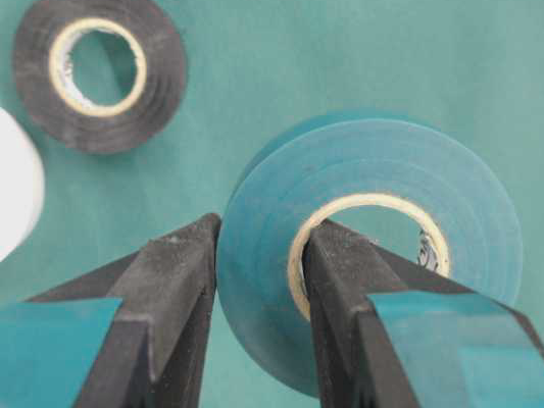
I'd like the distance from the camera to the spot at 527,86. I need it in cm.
around 27.9 cm
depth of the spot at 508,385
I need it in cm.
around 7.0 cm
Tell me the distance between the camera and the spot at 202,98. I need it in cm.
around 27.4 cm
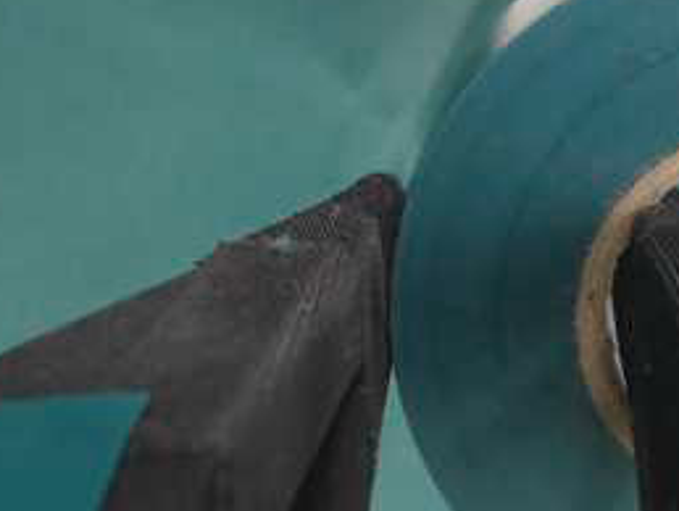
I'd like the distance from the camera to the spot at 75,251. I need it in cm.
around 36.9 cm
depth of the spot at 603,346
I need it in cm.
around 14.6 cm
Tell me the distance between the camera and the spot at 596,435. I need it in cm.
around 14.9 cm
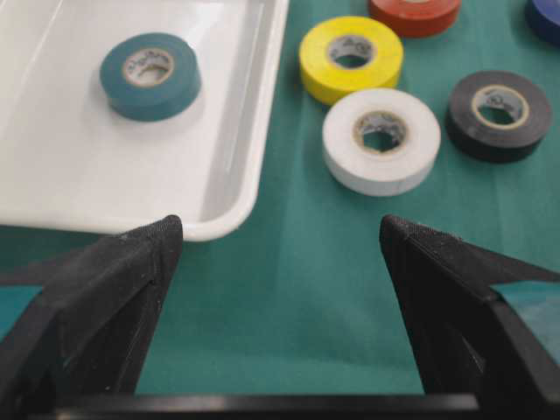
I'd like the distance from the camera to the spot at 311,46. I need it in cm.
around 41.2 cm
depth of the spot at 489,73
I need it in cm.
around 38.7 cm
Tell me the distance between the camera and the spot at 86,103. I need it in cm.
around 41.9 cm
